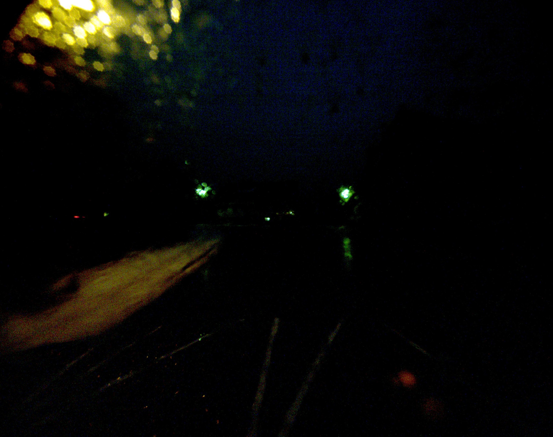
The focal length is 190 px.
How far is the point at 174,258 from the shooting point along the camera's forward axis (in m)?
7.33

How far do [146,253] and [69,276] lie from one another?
10.2 ft

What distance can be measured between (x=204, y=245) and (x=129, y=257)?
4068 millimetres

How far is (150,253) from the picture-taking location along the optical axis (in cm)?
817

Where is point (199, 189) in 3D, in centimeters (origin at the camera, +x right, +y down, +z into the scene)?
(-1853, -736, 4629)

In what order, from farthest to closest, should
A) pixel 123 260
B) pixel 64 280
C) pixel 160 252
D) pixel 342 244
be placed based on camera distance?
1. pixel 342 244
2. pixel 160 252
3. pixel 123 260
4. pixel 64 280

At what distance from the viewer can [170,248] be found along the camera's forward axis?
29.5 ft

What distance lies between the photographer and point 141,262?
21.4 feet

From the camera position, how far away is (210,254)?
29.3 feet

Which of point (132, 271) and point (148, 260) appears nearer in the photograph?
point (132, 271)

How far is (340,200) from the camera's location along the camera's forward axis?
57.7 m

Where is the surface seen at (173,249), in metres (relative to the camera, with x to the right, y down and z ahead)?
(-4.99, 1.38, 9.31)

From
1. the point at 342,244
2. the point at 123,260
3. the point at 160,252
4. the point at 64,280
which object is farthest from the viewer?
the point at 342,244

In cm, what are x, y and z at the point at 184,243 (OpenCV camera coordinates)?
(-540, 132, 1121)

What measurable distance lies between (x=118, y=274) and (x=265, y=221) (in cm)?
3386

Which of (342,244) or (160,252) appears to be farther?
(342,244)

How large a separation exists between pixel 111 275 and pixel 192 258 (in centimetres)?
259

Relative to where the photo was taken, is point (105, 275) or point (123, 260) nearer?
point (105, 275)

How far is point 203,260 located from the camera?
25.1 ft

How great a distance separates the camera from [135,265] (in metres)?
6.17

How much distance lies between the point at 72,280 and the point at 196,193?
4007 cm

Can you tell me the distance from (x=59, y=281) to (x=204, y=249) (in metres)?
5.10

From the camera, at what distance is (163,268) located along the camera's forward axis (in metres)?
6.11
